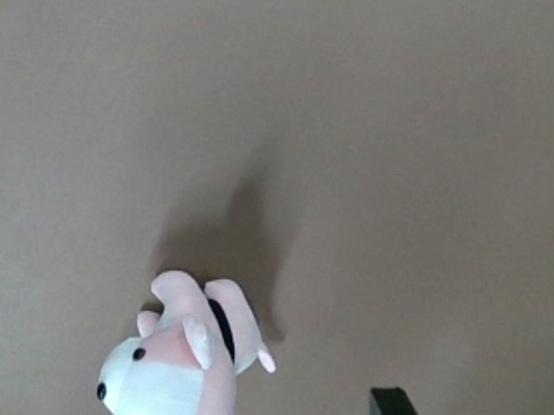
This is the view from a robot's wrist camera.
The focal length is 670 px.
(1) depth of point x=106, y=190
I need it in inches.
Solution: 24.3
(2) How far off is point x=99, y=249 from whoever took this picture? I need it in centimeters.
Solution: 64.1
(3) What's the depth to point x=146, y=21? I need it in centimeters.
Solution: 55.8
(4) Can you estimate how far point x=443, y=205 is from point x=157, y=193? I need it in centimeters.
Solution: 27.4
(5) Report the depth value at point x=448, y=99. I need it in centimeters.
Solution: 61.8
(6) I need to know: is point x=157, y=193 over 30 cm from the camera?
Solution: Yes.
